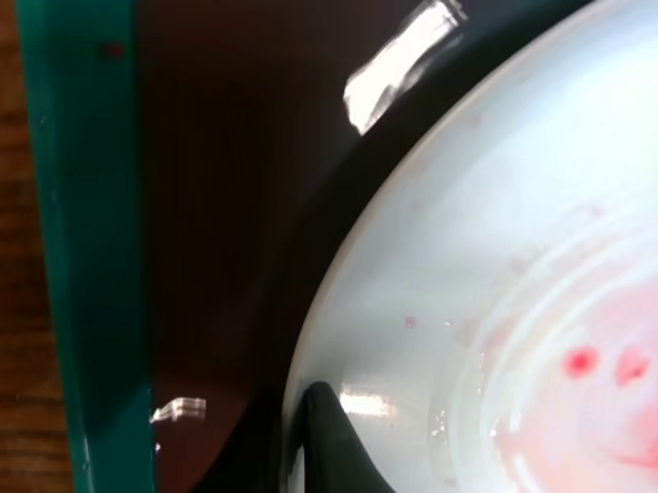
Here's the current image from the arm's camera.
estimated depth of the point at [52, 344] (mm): 94
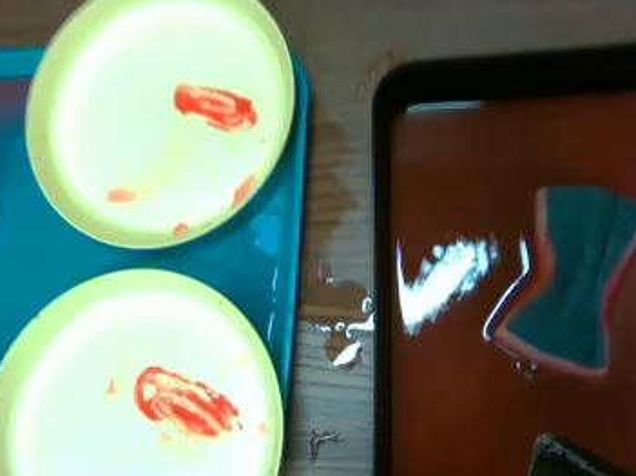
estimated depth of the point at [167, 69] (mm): 389
